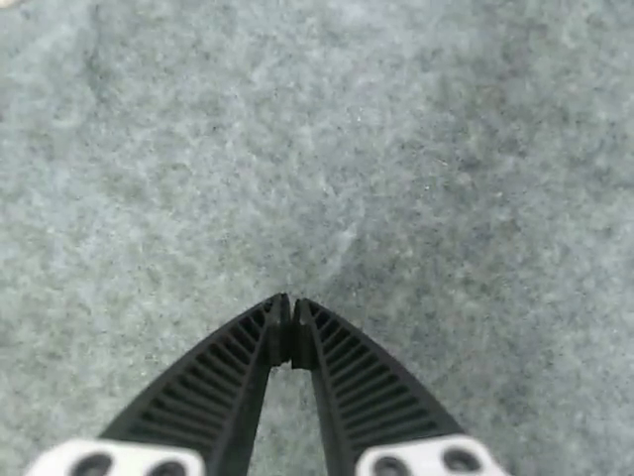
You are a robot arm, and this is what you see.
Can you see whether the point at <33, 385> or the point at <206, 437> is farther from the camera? the point at <33, 385>
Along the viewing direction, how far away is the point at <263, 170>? 141 millimetres
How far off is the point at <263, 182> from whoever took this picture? 140 millimetres
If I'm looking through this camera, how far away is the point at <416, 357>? 134 millimetres
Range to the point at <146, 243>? 139 millimetres
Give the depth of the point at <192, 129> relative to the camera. 143 millimetres
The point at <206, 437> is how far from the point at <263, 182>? 80 millimetres
